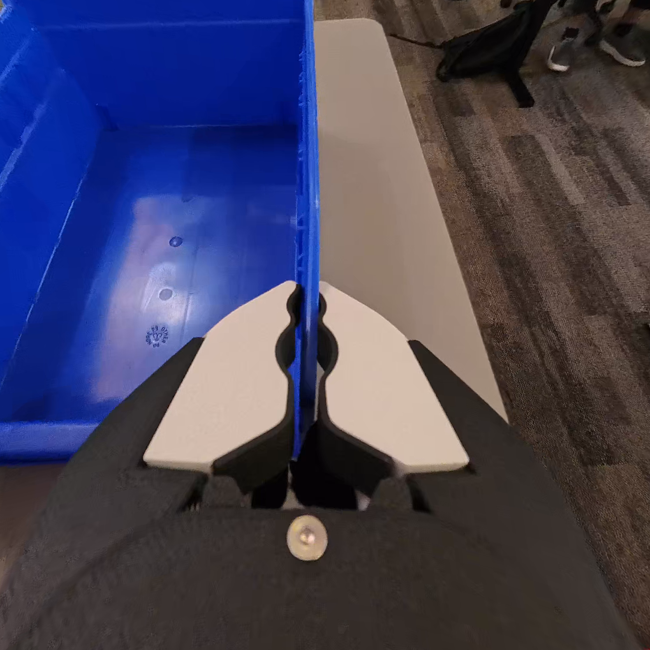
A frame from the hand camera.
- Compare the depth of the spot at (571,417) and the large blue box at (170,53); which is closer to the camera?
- the large blue box at (170,53)
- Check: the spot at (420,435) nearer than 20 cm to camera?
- yes
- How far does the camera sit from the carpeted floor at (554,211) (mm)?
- 1501 mm
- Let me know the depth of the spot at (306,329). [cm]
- 12.1 cm
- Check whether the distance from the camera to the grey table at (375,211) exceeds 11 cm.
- yes
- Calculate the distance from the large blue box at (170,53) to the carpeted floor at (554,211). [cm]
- 172.3 cm
